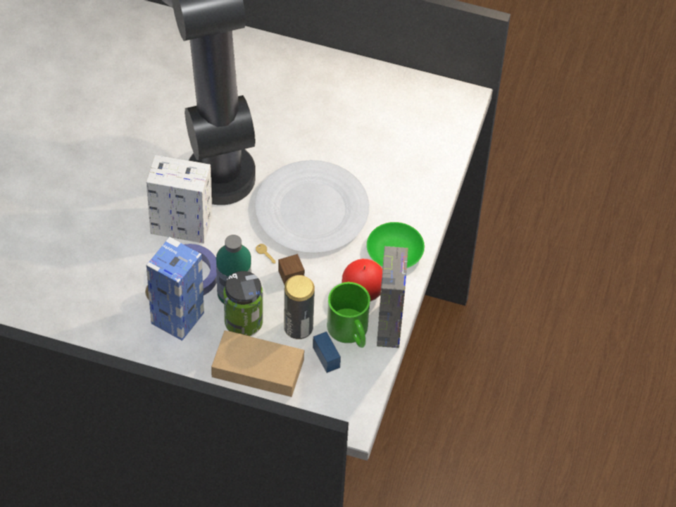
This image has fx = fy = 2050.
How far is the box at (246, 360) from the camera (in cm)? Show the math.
True span ≈ 15.0 cm
Endpoints: (216, 353), (298, 373)
Apparent span = √((298 - 216)² + (373 - 353)²) = 84 px
Distance = focal length × true span / apparent span = 2050 × 15.0 / 84 = 366.1 cm
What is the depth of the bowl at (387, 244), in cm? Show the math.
True span ≈ 10.5 cm
Endpoints: (367, 243), (424, 246)
Apparent span = √((424 - 367)² + (246 - 243)²) = 57 px
Distance = focal length × true span / apparent span = 2050 × 10.5 / 57 = 377.6 cm
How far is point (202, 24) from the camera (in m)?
3.492
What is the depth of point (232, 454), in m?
3.200
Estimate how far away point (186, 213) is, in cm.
369.2
